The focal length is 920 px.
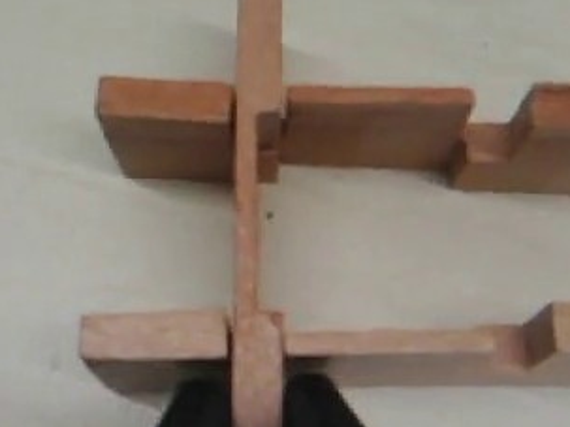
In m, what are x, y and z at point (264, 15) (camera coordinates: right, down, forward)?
(-0.003, -0.027, 0.127)

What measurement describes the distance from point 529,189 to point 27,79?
8.1cm

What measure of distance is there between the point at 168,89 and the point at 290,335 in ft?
0.124

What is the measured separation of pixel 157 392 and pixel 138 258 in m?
0.022

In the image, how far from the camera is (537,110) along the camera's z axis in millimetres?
124

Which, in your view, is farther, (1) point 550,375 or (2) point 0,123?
(2) point 0,123

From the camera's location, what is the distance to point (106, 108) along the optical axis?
4.90 inches

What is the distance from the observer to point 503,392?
0.136m

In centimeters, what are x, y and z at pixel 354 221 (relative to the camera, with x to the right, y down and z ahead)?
(1.1, 0.1, 14.3)

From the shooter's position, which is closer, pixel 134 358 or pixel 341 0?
pixel 134 358

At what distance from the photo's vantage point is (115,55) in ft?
0.497

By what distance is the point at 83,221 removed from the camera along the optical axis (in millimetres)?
142

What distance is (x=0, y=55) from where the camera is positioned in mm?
151

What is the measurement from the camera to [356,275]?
14.1 centimetres

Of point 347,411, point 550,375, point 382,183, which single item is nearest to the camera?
point 347,411

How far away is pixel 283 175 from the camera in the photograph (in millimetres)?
145

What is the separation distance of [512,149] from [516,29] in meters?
0.031

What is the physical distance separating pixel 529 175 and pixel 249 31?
0.152 ft

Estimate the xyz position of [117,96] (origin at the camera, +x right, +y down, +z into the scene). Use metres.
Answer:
(-0.023, -0.016, 0.125)

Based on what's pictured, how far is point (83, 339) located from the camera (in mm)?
112

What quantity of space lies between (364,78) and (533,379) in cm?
5.4

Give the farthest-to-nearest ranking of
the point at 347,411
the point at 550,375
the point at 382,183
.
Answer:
the point at 382,183 > the point at 550,375 > the point at 347,411

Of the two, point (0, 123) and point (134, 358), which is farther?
point (0, 123)
